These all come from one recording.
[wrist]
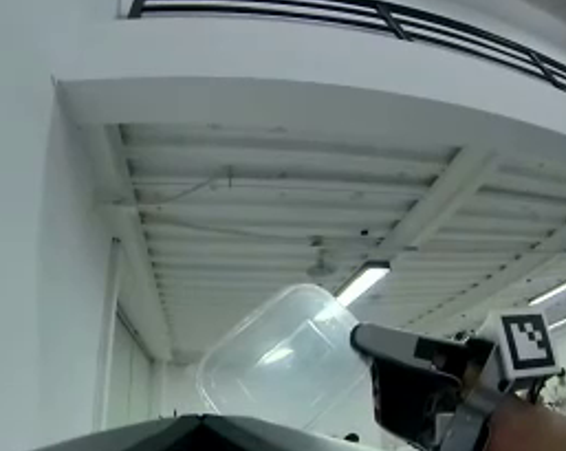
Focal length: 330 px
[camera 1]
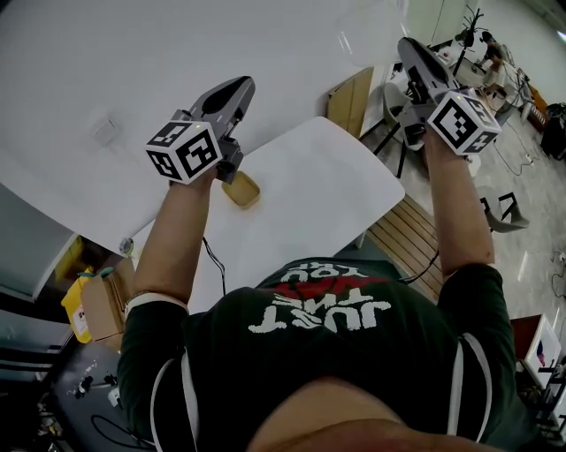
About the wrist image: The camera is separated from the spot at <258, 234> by 2.4 metres.
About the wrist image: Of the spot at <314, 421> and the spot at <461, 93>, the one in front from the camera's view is the spot at <314, 421>.
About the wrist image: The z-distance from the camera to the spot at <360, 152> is 1.8 metres.
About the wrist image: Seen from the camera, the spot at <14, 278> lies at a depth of 0.7 metres.
